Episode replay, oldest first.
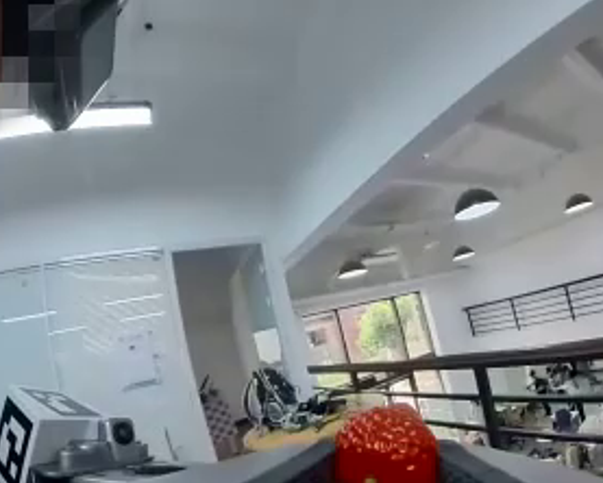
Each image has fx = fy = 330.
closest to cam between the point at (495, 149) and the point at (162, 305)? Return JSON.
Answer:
{"result": "point at (162, 305)"}
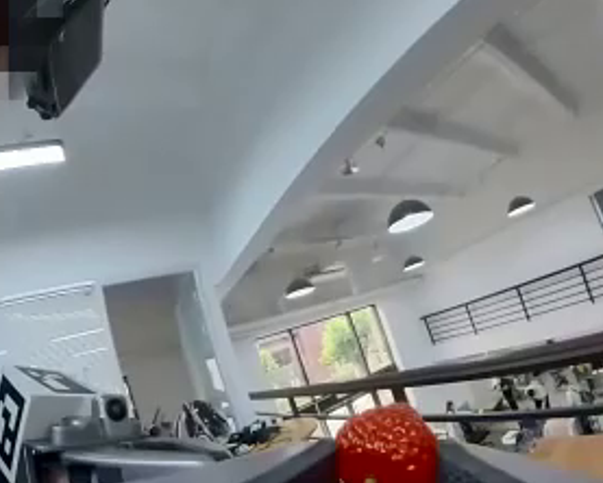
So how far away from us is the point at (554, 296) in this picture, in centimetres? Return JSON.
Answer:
{"result_cm": 465}
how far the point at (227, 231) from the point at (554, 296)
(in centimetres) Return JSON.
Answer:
{"result_cm": 542}
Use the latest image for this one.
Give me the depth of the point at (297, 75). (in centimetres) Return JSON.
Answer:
{"result_cm": 163}
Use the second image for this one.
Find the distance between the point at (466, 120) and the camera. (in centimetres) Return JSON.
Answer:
{"result_cm": 402}
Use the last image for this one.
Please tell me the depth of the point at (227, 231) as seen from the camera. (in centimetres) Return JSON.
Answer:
{"result_cm": 271}
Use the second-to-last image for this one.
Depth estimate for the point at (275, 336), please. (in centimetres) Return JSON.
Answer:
{"result_cm": 295}
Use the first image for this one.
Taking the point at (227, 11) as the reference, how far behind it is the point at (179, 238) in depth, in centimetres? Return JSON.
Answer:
{"result_cm": 77}
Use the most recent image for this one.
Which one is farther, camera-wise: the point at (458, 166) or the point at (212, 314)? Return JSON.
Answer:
{"result": "point at (458, 166)"}
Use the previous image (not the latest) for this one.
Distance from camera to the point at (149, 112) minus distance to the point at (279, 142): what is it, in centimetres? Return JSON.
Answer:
{"result_cm": -112}
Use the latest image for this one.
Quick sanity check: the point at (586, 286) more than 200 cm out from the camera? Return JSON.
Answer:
{"result": true}
